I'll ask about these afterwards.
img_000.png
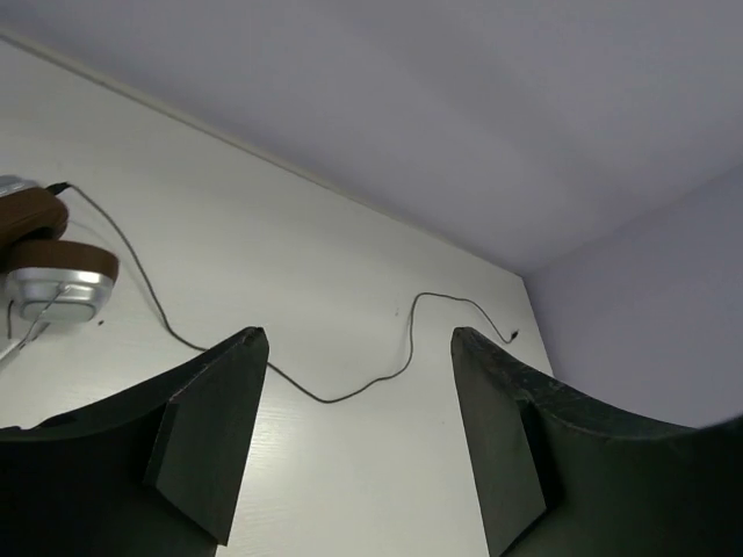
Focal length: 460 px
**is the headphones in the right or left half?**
Left

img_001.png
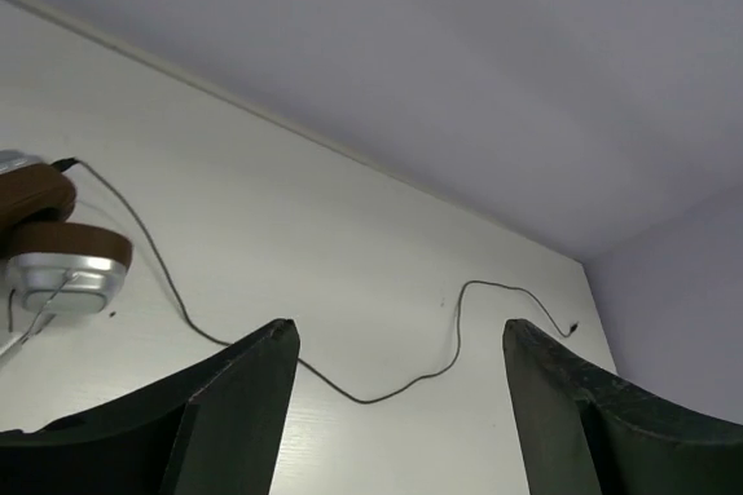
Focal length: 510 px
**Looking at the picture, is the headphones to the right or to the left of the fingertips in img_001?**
Left

